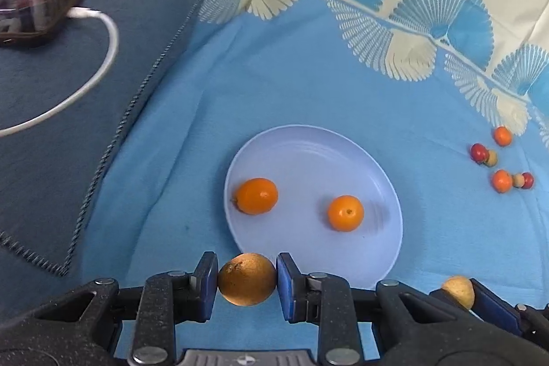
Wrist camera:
Pulled directly away from the camera, would the phone lead the way ahead of the small orange fruit seen at (346, 211)? -> No.
Which side of the frame, left or right, would you cut away to lose the small orange fruit seen at (346, 211) while keeping the phone? -> Right.
To drag the phone away from the centre of the photo, which way should it be pulled, left or right? -> Left.
Which of the phone or the small orange fruit seen at (346, 211) survives longer if the picture is cropped upward from its bottom? -> The phone.
